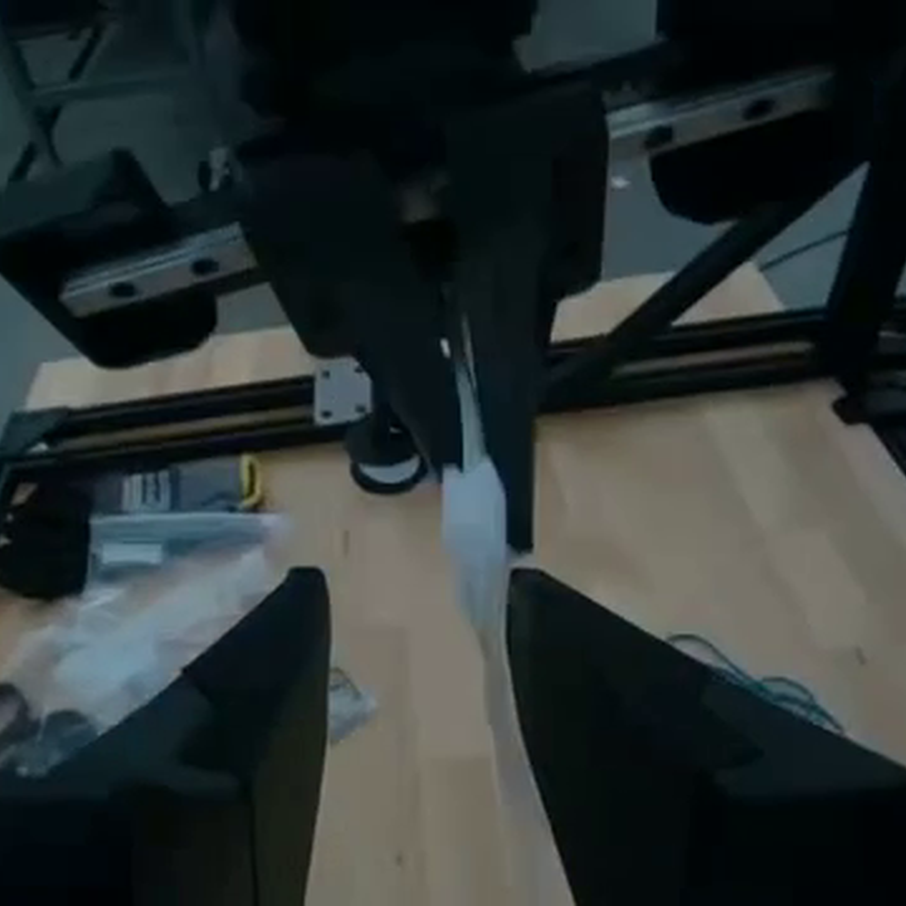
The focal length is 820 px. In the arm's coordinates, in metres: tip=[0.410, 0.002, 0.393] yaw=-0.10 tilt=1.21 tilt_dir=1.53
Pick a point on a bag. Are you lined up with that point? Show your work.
Bag: at (476, 517)
Where the gripper would land if lowered vertically: below the image
Error right in the image ≈ 0.008 m
Error up in the image ≈ 0.028 m
Image right, in the arm's axes = (cos(yaw), sin(yaw)) = (cos(-0.10), sin(-0.10)) = (0.995, -0.100)
Image up, in the arm's axes = (-sin(yaw), cos(yaw)) = (0.100, 0.995)
Move = error right × image right + error up × image up = 0.008 × (0.995, -0.100) + 0.028 × (0.100, 0.995) = (0.011, 0.027) m
Goal = tip + move = (0.410, 0.002) + (0.011, 0.027) = (0.421, 0.029) m
Length of the move = √(0.011² + 0.027²) = 0.029 m
Lined up (within 0.02 m)? 0.029 ≥ 0.02, so no
